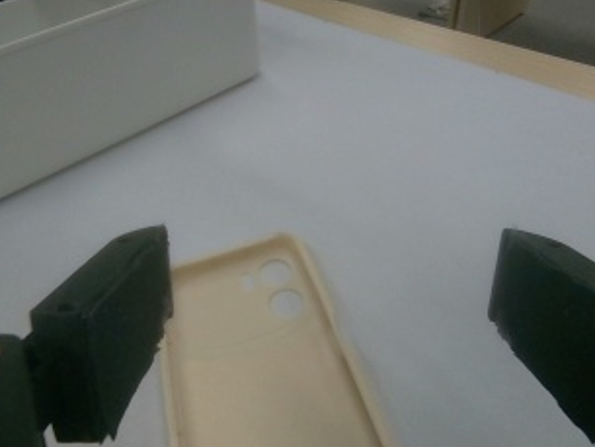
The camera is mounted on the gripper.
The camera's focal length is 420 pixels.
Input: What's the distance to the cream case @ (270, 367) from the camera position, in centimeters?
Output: ~19 cm
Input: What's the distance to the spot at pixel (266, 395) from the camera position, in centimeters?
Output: ~18 cm
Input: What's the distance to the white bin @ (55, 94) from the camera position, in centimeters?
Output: ~27 cm
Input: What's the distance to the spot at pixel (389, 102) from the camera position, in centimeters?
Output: ~33 cm
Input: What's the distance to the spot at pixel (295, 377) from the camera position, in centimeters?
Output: ~18 cm
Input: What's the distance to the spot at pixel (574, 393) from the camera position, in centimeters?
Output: ~7 cm
